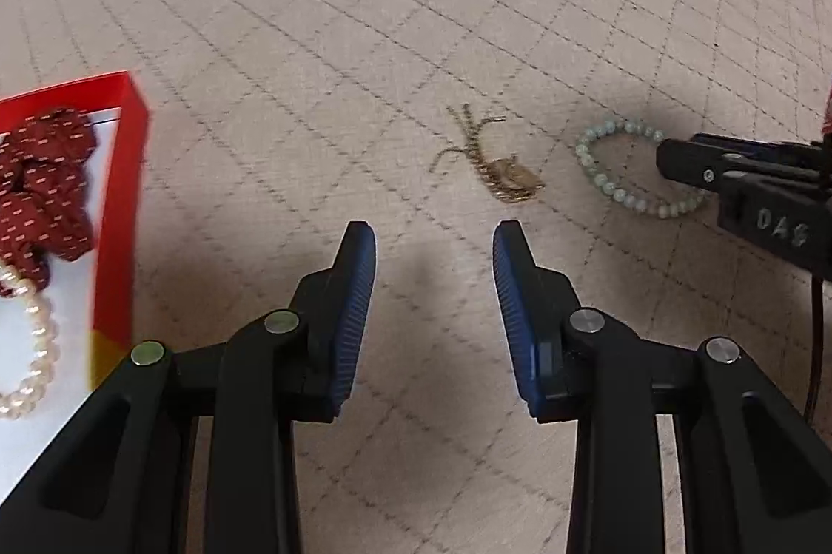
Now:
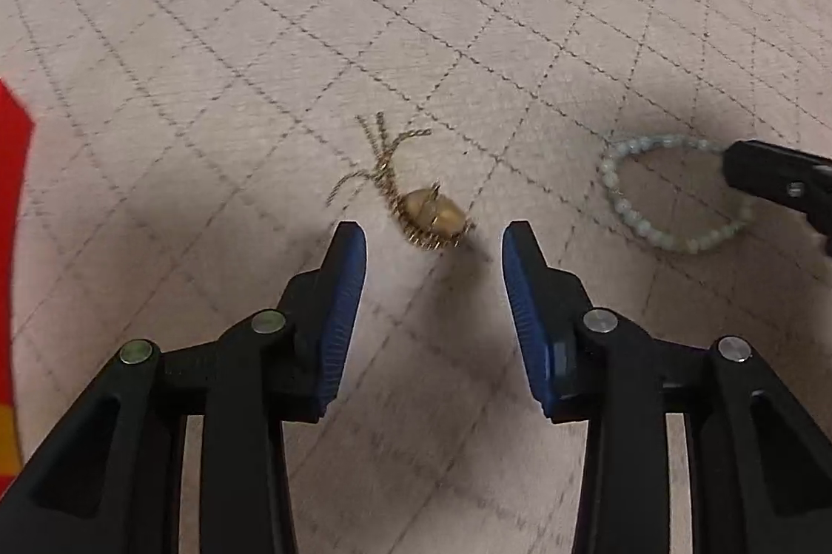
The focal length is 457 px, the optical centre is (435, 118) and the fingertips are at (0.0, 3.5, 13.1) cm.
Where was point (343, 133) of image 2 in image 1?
[437, 121]
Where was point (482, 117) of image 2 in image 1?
[543, 109]
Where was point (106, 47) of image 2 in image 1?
[216, 53]
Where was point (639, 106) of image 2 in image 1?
[663, 101]
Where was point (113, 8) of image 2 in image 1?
[216, 21]
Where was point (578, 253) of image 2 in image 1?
[609, 234]
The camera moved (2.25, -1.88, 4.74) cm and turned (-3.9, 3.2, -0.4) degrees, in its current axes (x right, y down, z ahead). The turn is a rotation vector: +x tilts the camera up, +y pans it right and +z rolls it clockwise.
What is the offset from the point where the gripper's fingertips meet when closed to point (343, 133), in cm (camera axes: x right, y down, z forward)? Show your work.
Match in image 1: (437, 121)
Lens distortion: small
Corrected for the turn = (437, 121) rotated by (3.9, -3.2, 0.4) degrees = (412, 90)
Shift in x = 412 - 343 = 69 px
Pixels from centre = 412 - 435 = -23 px
Depth = (focal length · move right - pixels from centre · move ahead) / shift = (457 · 2.25 - (-23) · 4.74) / 69 = (1028.25 - (-109.02)) / 69 = 1137.27 / 69 = 16.5 cm
Right of the camera = (x - centre x) · depth / focal length = (343 - 435) · 16.5 / 457 = -3.3 cm
Down from the camera = (y - centre y) · depth / focal length = (133 - 118) · 16.5 / 457 = 0.5 cm
From the fingertips = (right, down, depth) - fingertips = (-3.3, 0.5, 16.5) - (0.0, 3.5, 13.1) = (-3.3, -3.0, 3.4) cm
Between the fingers? no
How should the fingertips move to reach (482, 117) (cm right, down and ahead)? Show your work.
Match in image 1: (543, 109)
Lens distortion: small
Corrected for the turn = (543, 109) rotated by (3.9, -3.2, 0.4) degrees = (517, 79)
Shift in y = 79 - 117 = -38 px
Pixels from centre = 79 - 118 = -39 px
Depth = (focal length · move down - pixels from centre · move ahead) / shift = (457 · (-1.88) - (-39) · 4.74) / (-38) = (-859.16 - (-184.86)) / (-38) = -674.3 / (-38) = 17.7 cm
Right of the camera = (x - centre x) · depth / focal length = (482 - 435) · 17.7 / 457 = 1.8 cm
Down from the camera = (y - centre y) · depth / focal length = (117 - 118) · 17.7 / 457 = 0.0 cm
From the fingertips = (right, down, depth) - fingertips = (1.8, 0.0, 17.7) - (0.0, 3.5, 13.1) = (1.8, -3.5, 4.6) cm
Between the fingers? no
